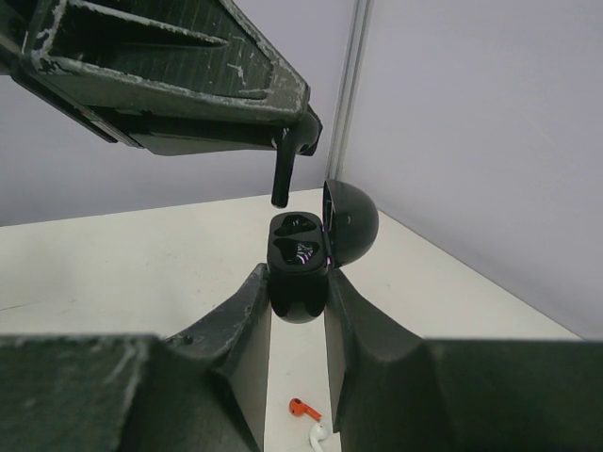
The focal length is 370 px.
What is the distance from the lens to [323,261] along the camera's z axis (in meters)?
0.12

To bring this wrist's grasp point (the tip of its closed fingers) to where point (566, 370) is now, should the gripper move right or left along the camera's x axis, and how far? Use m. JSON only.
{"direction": "right", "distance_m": 0.025}

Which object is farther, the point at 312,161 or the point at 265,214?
the point at 312,161

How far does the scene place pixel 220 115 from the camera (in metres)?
0.12

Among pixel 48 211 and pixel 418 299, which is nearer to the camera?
pixel 418 299

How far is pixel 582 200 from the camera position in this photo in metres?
0.50

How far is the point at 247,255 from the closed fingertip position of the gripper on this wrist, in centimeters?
42.8

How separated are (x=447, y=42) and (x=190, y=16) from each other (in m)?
0.64

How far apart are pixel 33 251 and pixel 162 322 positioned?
24.0cm

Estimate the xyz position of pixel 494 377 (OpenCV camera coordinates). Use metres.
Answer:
(0.017, 0.013, 0.032)

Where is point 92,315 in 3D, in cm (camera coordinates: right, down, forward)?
(-24.0, 10.0, 41.6)

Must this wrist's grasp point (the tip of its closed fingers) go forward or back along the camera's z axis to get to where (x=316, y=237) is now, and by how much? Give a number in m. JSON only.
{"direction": "back", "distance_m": 0.019}

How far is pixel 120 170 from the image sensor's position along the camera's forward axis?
2.225 feet

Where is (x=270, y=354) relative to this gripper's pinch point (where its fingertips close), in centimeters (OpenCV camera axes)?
(-3.4, 12.1, 25.3)

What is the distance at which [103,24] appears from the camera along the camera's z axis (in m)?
0.11

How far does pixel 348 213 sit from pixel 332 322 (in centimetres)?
3.6

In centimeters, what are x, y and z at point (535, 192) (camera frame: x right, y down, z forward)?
(35.2, -5.5, 55.0)

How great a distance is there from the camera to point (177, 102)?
0.11 meters

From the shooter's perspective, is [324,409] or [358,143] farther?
[358,143]

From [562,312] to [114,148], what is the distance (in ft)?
2.57

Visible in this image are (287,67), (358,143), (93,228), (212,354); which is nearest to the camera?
(212,354)

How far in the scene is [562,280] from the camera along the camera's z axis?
0.54 m

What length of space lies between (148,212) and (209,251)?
166 mm

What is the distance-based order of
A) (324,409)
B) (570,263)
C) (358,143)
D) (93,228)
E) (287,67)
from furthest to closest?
(358,143) > (93,228) > (570,263) > (324,409) > (287,67)

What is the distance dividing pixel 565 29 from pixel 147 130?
0.59 meters

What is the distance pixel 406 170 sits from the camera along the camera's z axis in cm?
75.1

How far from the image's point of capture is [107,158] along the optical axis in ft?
2.16
